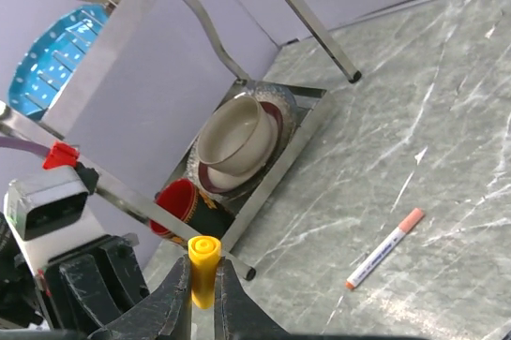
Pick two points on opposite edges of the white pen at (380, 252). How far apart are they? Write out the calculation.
Real span ≈ 12.3 cm
Edges: (347, 287), (421, 210)
Span in the image = √((421 - 347)² + (287 - 210)²) = 107 px
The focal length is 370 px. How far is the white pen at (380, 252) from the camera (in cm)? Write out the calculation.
Distance = focal length · real span / span in the image = 370 · 12.3 / 107 = 42.5 cm
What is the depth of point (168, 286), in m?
0.109
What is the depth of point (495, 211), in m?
0.372
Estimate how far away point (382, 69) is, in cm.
60.5
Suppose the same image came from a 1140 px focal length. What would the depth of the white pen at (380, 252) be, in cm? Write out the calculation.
Distance = focal length · real span / span in the image = 1140 · 12.3 / 107 = 131.0 cm
